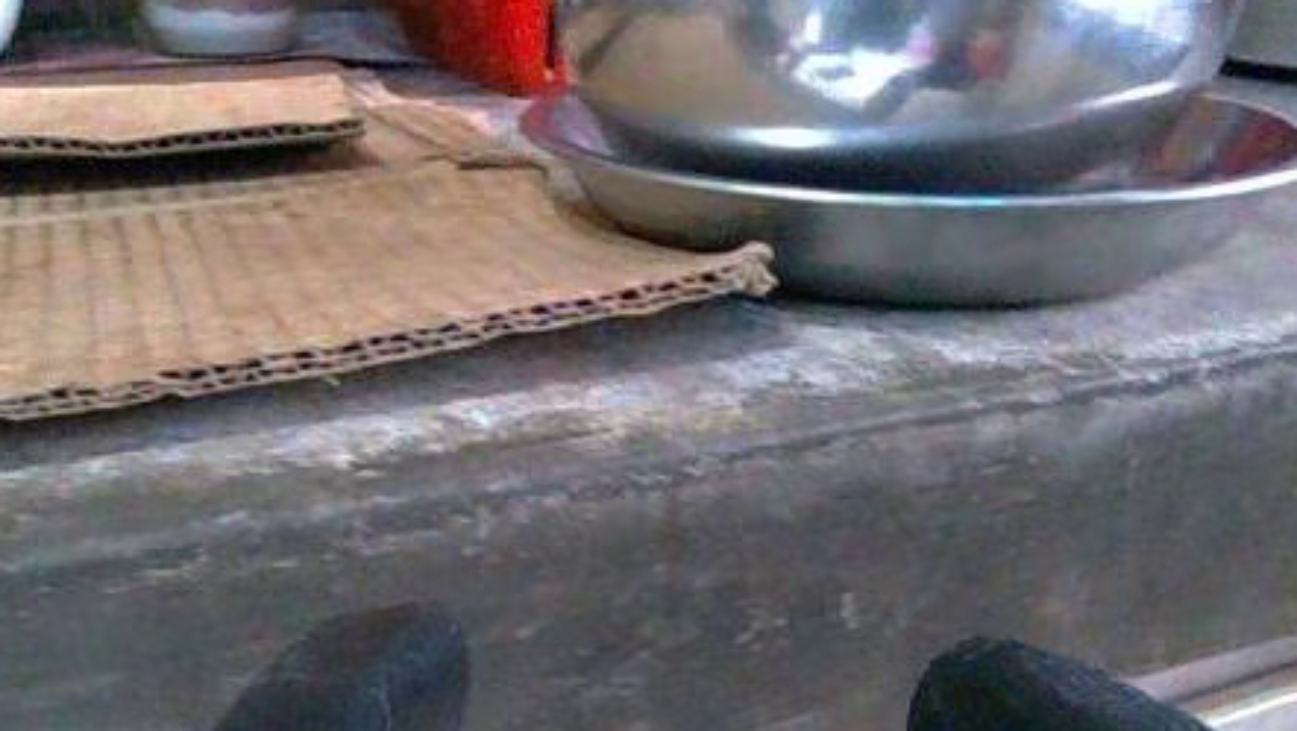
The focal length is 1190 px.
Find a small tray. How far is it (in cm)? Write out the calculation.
Pixel: (1145, 215)
Edges: (594, 201), (1257, 201)
Size in pixels = 1257 - 594 = 663 px
Actual size ≈ 12.9 cm
Depth = focal length × actual size / size in pixels = 1190 × 12.9 / 663 = 23.2 cm
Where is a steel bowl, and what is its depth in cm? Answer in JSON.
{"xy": [905, 60], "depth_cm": 20.6}
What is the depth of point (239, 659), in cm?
17.1
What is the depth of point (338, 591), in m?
0.172
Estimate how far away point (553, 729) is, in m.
0.200
